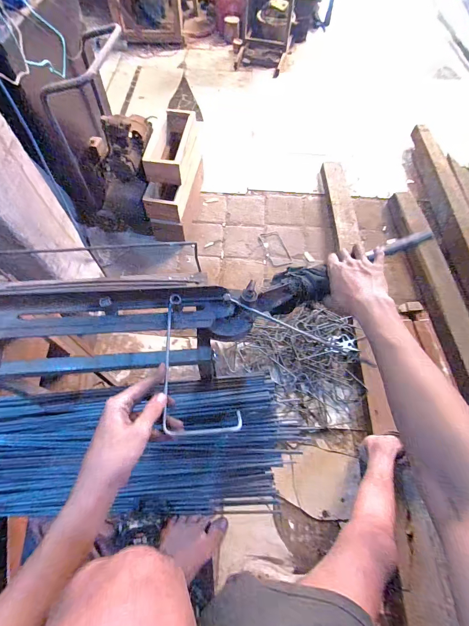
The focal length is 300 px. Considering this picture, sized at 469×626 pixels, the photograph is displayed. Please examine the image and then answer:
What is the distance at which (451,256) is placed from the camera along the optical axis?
1.544 meters

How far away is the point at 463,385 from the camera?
4.020 ft

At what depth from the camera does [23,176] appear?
31.16 inches

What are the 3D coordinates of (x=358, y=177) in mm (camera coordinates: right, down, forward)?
(716, -782, 1756)

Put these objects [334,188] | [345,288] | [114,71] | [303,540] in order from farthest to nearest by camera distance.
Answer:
1. [114,71]
2. [334,188]
3. [303,540]
4. [345,288]

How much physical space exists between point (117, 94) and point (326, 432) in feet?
7.816

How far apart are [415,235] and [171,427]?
52.0 cm

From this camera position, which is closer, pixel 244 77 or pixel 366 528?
pixel 366 528

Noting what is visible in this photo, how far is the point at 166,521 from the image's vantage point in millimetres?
532

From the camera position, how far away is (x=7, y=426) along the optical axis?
1.893 feet

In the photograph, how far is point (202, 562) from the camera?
52.1cm

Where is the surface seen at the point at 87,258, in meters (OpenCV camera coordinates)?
(-0.579, -0.215, 1.195)

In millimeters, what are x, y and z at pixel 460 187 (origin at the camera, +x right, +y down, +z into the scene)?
(1185, -658, 1590)

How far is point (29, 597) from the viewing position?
0.265 meters

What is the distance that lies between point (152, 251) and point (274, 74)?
1.914 m

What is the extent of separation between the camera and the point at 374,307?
391 millimetres

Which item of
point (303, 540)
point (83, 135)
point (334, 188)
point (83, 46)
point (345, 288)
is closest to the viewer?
point (345, 288)

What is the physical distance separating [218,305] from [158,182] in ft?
3.572

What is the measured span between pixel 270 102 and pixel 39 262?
2.219m

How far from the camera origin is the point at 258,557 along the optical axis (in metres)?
0.966

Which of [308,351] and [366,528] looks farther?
[308,351]

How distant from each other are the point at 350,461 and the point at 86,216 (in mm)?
1515
